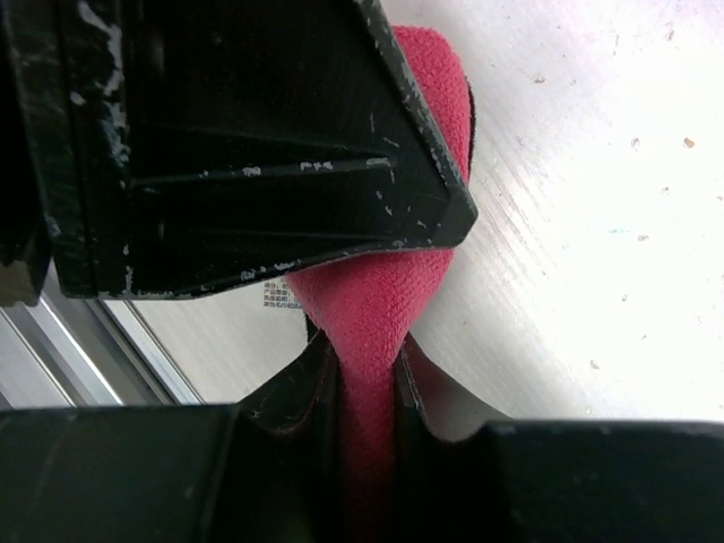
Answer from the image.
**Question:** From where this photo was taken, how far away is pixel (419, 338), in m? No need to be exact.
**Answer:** 0.16 m

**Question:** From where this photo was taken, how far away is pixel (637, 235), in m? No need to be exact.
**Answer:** 0.14 m

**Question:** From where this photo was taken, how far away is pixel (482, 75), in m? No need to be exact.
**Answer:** 0.14 m

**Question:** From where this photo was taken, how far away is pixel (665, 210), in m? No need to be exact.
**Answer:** 0.14 m

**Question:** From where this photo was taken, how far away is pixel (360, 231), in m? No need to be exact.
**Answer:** 0.10 m

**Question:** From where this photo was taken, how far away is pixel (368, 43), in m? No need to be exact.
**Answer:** 0.07 m

